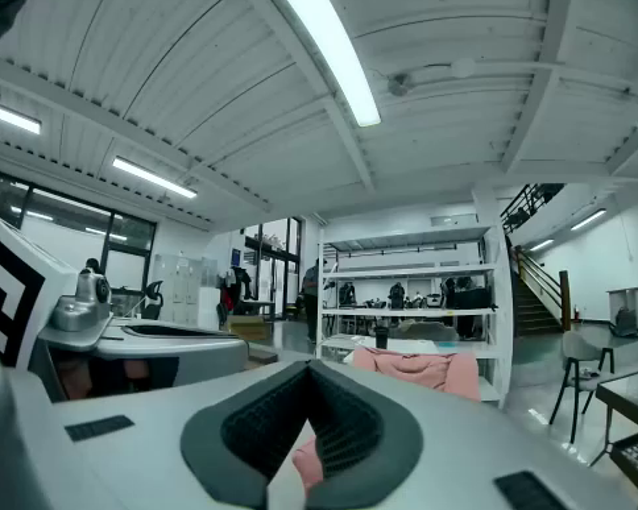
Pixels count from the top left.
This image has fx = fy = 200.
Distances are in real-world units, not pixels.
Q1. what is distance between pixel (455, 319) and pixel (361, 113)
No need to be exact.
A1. About 15 ft.

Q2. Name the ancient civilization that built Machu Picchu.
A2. Machu Picchu was built by the Inca.

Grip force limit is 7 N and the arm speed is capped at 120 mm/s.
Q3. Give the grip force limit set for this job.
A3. The grip force limit is 7 N.

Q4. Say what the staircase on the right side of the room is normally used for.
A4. Walking between floors

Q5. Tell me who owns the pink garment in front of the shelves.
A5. Can't tell from the photo

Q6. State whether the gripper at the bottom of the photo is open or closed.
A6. The gripper looks closed, with its fingertips meeting.

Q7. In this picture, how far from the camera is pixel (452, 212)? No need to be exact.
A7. About 17 ft.

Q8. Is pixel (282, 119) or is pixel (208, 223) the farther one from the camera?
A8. Pixel (208, 223).

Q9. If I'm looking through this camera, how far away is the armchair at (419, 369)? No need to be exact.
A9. About 3 ft.

